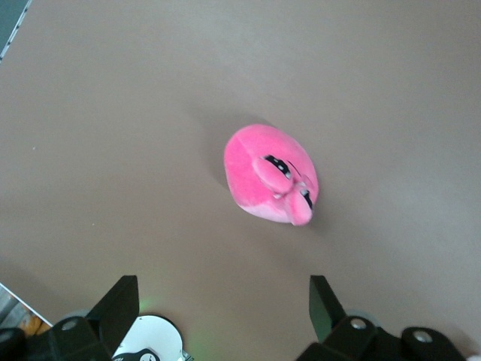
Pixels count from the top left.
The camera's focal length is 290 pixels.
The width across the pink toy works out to 171mm.
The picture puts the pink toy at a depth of 393mm.
